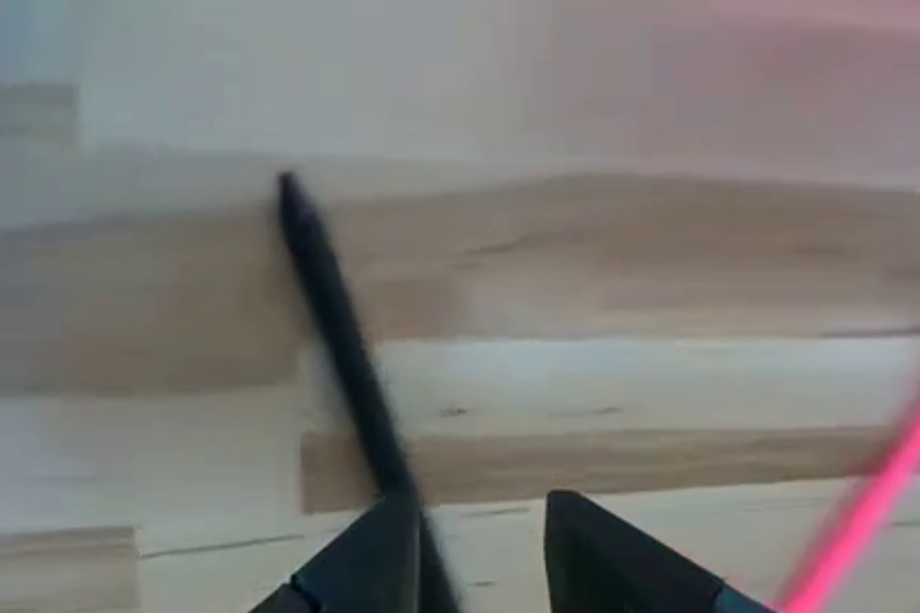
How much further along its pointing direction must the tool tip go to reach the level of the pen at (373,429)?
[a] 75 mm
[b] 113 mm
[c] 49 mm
[a] 75 mm
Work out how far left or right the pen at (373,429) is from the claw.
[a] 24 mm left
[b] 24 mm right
[a] 24 mm left
